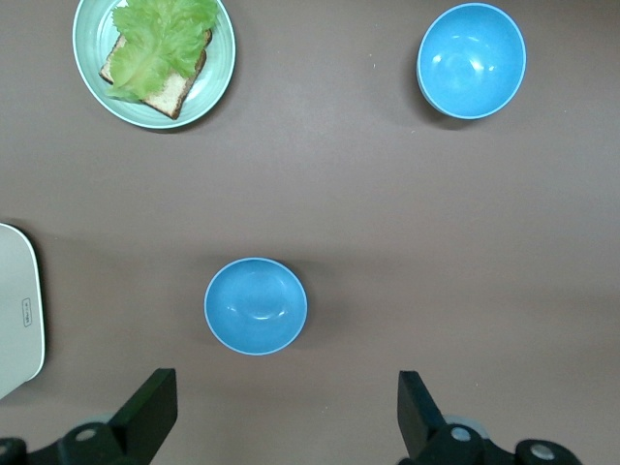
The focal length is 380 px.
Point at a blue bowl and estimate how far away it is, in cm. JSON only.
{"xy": [472, 48], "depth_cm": 48.7}
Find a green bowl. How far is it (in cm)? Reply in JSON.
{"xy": [95, 34], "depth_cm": 46.9}
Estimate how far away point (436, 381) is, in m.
0.575
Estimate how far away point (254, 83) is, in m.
0.497
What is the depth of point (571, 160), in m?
0.527
